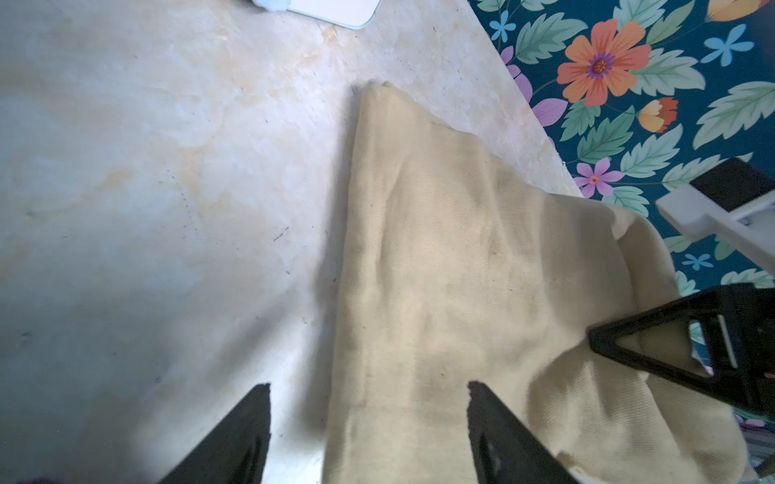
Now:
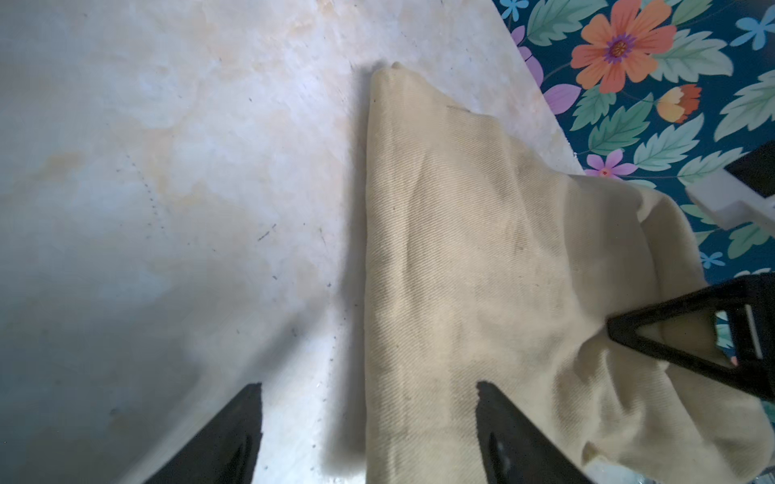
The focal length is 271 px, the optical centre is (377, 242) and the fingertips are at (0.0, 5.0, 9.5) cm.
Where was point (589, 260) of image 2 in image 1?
[567, 272]
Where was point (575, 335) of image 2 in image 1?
[551, 342]
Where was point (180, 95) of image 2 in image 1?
[209, 119]
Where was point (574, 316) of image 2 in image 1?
[549, 323]
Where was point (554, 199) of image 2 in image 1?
[529, 210]
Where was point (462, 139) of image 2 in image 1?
[443, 152]
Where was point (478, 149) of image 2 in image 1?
[457, 161]
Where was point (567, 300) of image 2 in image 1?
[541, 306]
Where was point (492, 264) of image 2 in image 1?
[466, 266]
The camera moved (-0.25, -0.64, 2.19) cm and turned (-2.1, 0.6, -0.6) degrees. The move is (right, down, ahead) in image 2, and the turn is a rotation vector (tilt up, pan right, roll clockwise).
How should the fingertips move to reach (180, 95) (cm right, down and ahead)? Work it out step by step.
Match in image 1: (209, 119)
Lens distortion: small
Without the rotation = (209, 119) rotated by (2.1, -0.6, 0.6) degrees = (203, 104)
Disparity in x = 203 - 180 = 23 px
Pixels from centre = 203 - 377 = -174 px
Depth = (focal length · move right - pixels from centre · move ahead) / disparity = (271 · (-0.25) - (-174) · 2.19) / 23 = (-67.75 - (-381.06)) / 23 = 313.31 / 23 = 13.6 cm
Right of the camera ≈ -9.9 cm
Down from the camera ≈ -6.9 cm
Offset = (right, down, depth) - fingertips = (-9.9, -6.9, 13.6) - (0.0, 5.0, 9.5) = (-9.9, -11.9, 4.1) cm
Between the fingers? no
